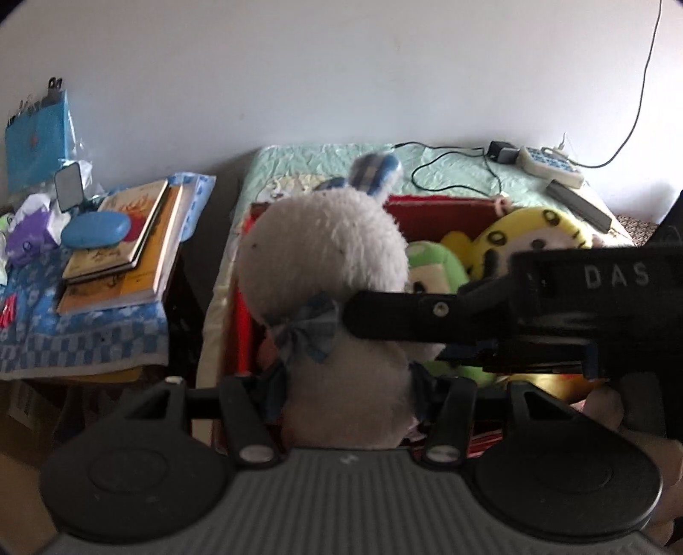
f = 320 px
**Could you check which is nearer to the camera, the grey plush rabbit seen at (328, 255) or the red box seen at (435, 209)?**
The grey plush rabbit

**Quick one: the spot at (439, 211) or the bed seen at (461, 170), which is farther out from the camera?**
The bed seen at (461, 170)

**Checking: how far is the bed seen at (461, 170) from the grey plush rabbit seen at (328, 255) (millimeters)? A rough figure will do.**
553 mm

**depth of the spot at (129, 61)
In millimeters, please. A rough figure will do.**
378 mm

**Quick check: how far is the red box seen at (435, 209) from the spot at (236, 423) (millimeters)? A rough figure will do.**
234 mm

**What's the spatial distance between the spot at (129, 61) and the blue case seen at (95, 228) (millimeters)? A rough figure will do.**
350 mm

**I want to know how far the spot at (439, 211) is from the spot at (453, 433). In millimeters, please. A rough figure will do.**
222 mm

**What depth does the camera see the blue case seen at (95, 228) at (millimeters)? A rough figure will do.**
341 mm

